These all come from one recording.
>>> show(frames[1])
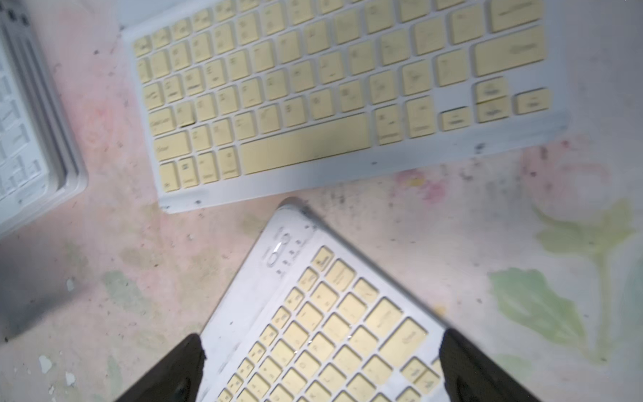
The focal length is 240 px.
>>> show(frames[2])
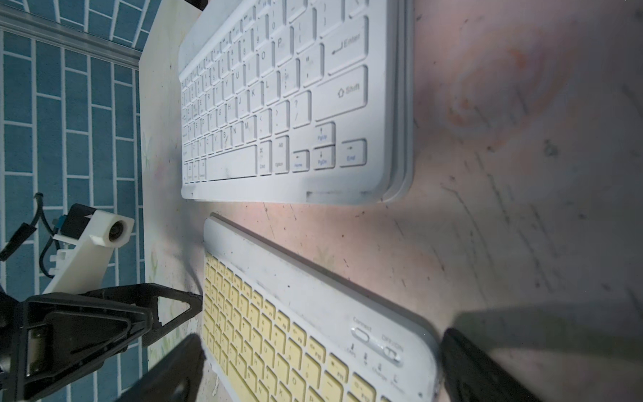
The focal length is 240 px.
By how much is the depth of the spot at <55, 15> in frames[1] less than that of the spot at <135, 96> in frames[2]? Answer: 400 mm
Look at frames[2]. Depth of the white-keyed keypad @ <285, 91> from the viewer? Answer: 129 mm
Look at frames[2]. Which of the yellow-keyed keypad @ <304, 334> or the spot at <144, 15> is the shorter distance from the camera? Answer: the yellow-keyed keypad @ <304, 334>
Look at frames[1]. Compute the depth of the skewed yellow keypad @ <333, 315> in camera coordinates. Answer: 161 mm
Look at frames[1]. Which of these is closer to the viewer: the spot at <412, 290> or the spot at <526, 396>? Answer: the spot at <526, 396>
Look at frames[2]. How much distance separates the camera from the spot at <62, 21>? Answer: 478 mm
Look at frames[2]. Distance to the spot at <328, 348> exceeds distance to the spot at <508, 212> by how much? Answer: 53 mm
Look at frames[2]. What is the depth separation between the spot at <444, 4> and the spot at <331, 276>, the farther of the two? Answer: 44 mm
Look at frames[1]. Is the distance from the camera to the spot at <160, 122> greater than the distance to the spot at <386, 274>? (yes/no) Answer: yes
